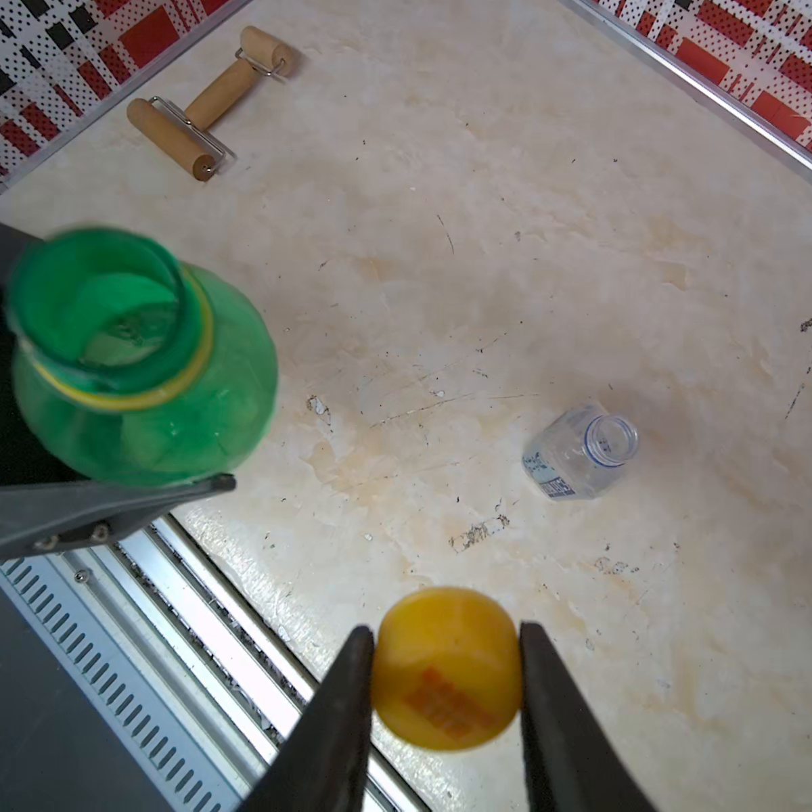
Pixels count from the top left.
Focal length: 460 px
Is the green bottle at column 143, row 367 to the gripper's left or to its right? Left
What's the left-right separation from the fingertips to the smooth round yellow cap at column 446, row 661? Roughly is fine. 1 mm to the left
In the end effector frame, what up/down move lines me up with the green bottle at column 143, row 367? Roughly is fine. 47 mm up
